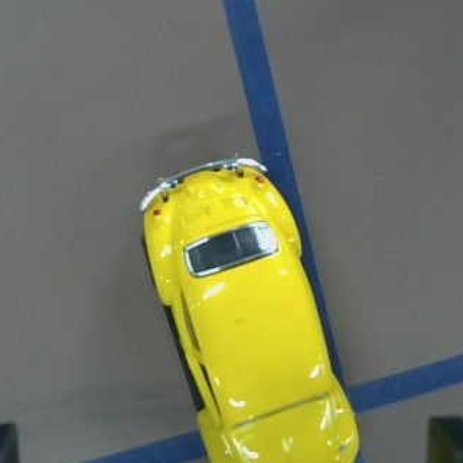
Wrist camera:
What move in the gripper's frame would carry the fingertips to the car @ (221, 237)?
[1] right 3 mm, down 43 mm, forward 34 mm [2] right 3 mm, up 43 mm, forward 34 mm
[2]
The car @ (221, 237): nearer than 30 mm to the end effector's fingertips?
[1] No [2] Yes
[1]
